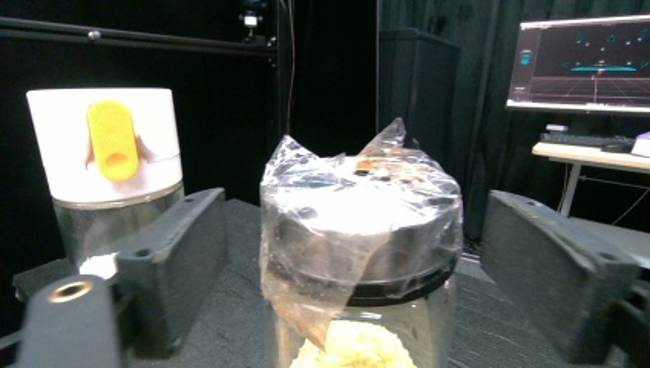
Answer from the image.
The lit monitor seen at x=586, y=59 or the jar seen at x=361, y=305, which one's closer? The jar is closer.
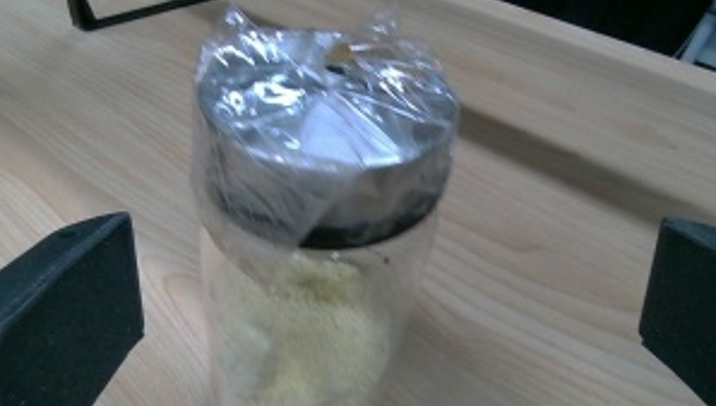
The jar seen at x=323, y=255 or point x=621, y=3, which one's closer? The jar seen at x=323, y=255 is closer.
